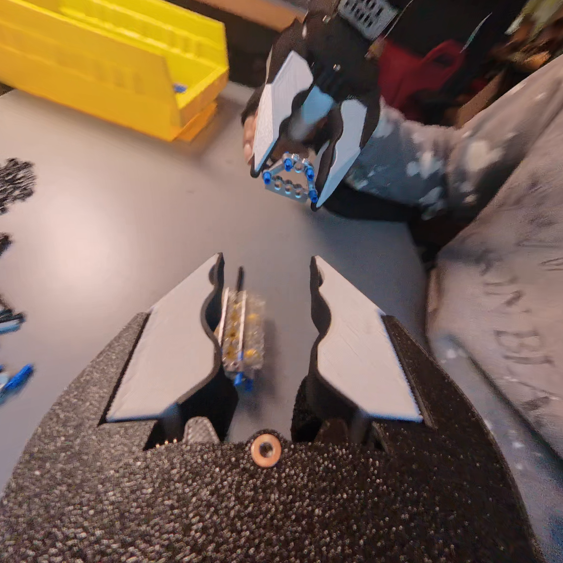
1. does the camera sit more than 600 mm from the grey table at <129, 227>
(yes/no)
No.
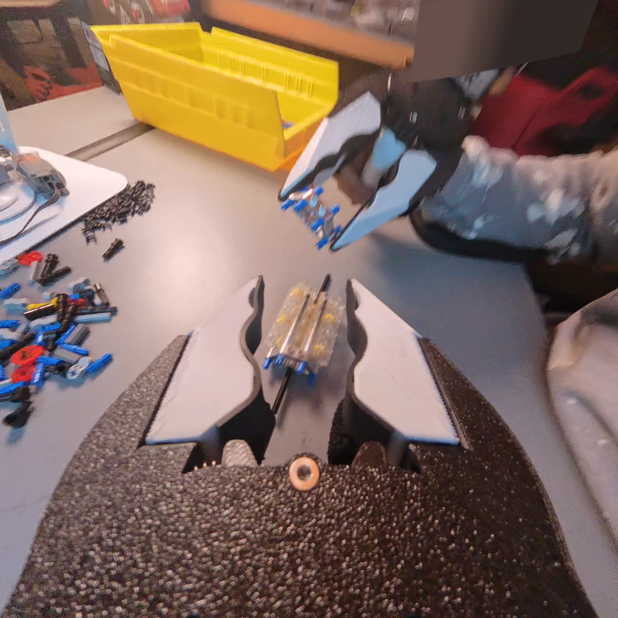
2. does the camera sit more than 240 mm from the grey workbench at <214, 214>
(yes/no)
Yes.
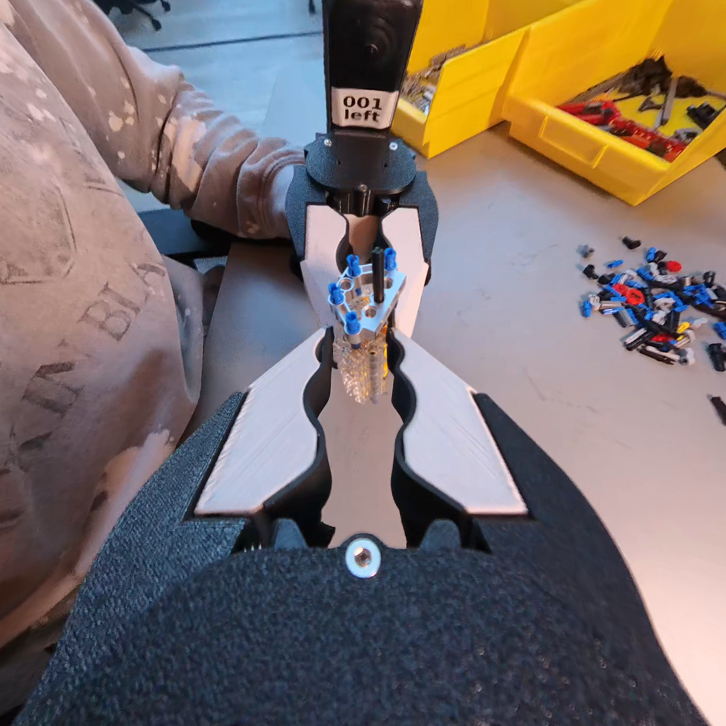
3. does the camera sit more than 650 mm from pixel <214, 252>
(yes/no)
No.
